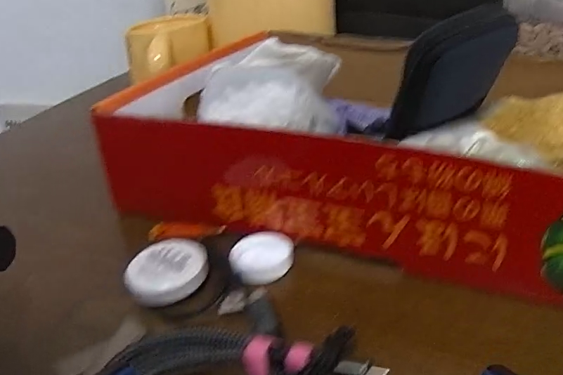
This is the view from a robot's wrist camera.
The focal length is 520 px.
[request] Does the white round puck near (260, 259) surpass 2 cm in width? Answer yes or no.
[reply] yes
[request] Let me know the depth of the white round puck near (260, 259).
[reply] ~0.26 m
